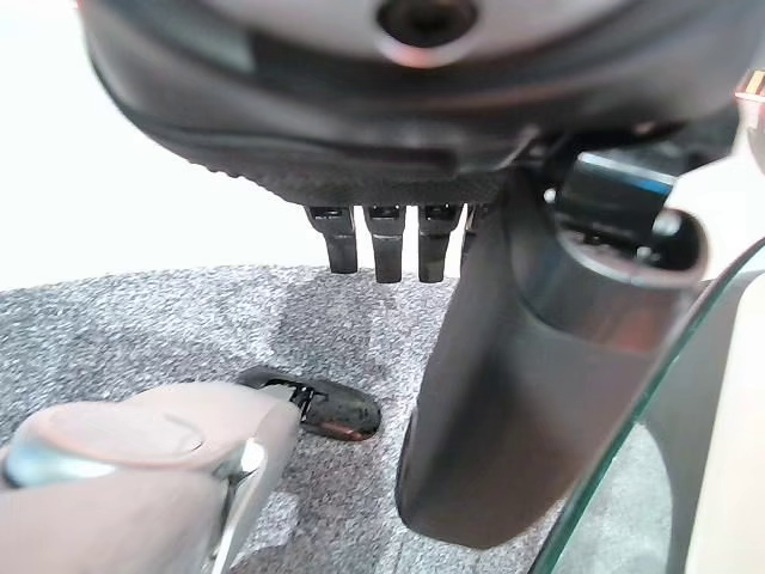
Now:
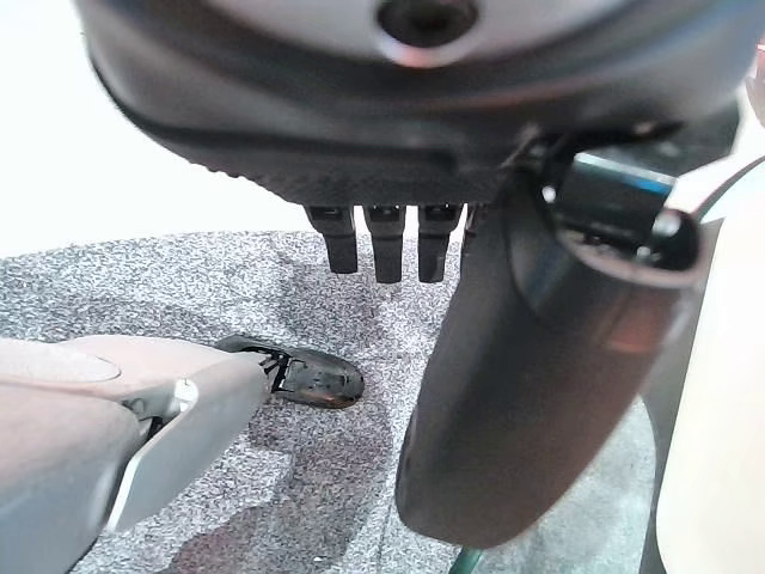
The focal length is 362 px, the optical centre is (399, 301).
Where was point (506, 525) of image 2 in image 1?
on the gripper
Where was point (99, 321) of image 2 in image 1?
[130, 349]
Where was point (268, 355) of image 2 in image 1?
[293, 389]
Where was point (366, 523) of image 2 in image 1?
[378, 559]
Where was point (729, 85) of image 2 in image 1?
on the gripper
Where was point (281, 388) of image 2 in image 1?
[304, 421]
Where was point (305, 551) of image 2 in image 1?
out of view
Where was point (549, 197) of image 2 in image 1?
on the gripper
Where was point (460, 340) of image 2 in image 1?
on the gripper
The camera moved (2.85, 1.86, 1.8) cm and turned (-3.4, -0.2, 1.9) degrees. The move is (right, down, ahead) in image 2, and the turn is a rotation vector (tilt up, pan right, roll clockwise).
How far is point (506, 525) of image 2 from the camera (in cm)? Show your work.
In image 1: it moves with the camera, so can't triangulate
Estimated depth ≈ 7.9 cm
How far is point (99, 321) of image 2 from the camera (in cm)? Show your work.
In image 1: (130, 349)
Lens distortion: small
Without the rotation = (130, 349) rotated by (3.4, 0.2, -1.9) degrees = (135, 336)
Disparity in x = 135 - 99 = 36 px
Pixels from centre = 135 - 399 = -264 px
Depth = (focal length · move right - pixels from centre · move ahead) / disparity = (362 · 2.85 - (-264) · 1.8) / 36 = (1031.7 - (-475.2)) / 36 = 1506.9 / 36 = 41.9 cm
